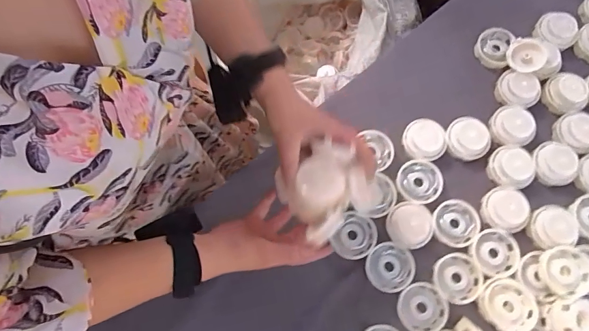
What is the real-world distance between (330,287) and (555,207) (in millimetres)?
323

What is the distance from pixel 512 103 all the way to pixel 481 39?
115 millimetres

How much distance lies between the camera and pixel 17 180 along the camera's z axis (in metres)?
0.218

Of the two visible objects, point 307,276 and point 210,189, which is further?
point 210,189

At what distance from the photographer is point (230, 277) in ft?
1.760

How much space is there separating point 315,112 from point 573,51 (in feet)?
1.512

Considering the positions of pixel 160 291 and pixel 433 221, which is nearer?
pixel 160 291

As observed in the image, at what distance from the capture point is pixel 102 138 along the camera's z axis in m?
0.258

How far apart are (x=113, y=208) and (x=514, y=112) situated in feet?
1.686

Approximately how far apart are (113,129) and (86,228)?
4.05 inches

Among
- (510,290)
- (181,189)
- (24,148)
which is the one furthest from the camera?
(181,189)

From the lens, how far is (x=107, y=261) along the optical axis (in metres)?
0.342

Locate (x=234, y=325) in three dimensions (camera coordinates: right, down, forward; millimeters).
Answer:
(-80, 213, 516)

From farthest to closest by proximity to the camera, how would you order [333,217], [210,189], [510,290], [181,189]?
[210,189]
[181,189]
[510,290]
[333,217]

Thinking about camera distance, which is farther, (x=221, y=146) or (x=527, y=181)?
(x=221, y=146)

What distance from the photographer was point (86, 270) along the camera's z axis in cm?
32.7

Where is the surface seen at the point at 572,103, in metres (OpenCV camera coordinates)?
(0.399, -0.089, 0.554)

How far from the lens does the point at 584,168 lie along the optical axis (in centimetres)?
52.6

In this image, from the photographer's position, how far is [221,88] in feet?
1.460

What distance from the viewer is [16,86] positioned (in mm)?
203

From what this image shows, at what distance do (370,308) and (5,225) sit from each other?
0.412m

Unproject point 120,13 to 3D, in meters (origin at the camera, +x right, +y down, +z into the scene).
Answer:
(-0.118, -0.103, 0.262)

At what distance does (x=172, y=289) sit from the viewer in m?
0.369
